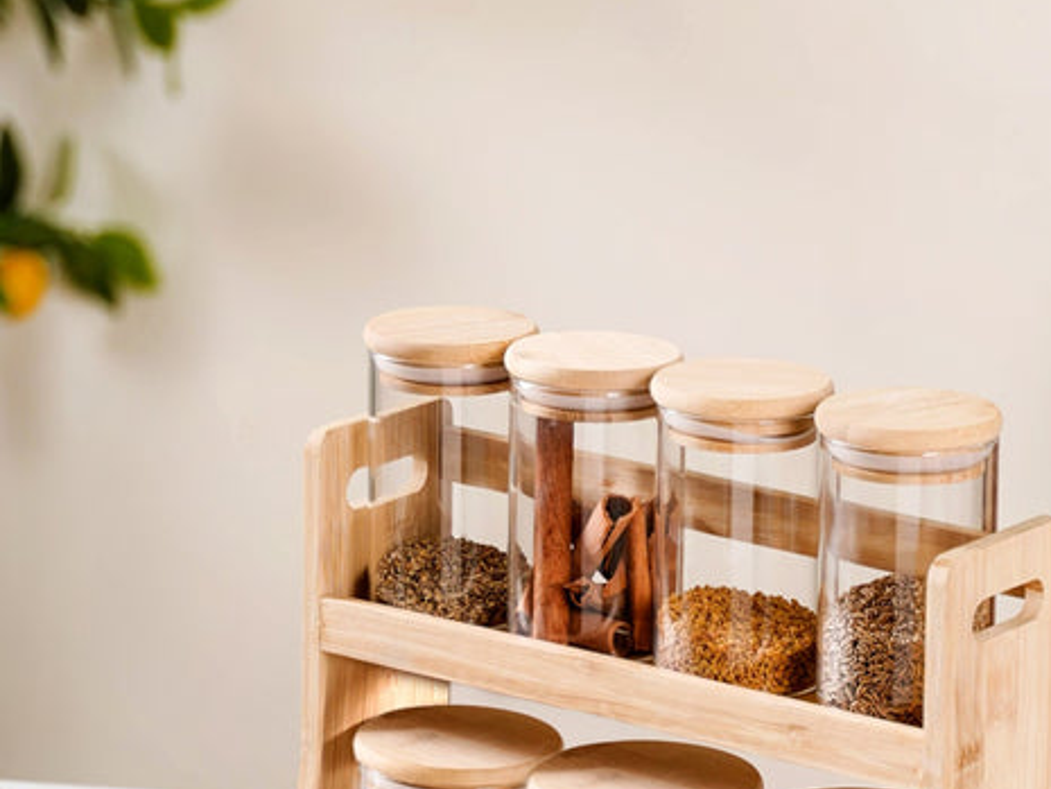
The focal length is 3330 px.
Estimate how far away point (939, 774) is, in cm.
115.5
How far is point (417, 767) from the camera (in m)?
1.267
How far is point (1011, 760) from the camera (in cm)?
119.3
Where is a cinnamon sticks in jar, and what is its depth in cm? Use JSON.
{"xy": [584, 489], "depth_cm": 126.3}
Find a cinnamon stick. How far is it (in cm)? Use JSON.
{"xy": [552, 530], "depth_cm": 125.5}
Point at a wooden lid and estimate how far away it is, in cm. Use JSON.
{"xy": [645, 787], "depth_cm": 123.5}
